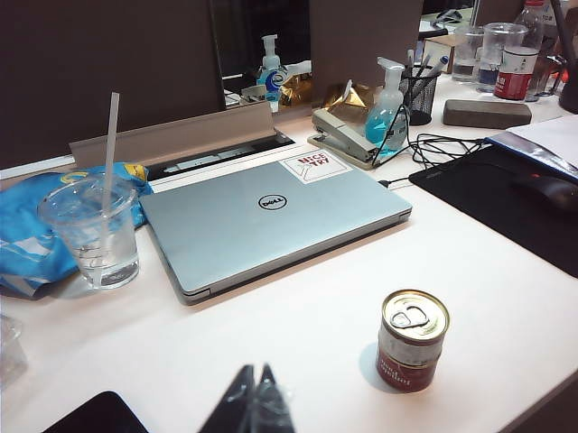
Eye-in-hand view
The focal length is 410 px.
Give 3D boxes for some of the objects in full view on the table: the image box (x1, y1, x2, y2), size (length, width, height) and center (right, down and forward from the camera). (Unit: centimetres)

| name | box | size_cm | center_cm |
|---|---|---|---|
| small tin can | [377, 290, 450, 392] | [5.2, 5.0, 7.1] | [10.4, 11.1, 35.4] |

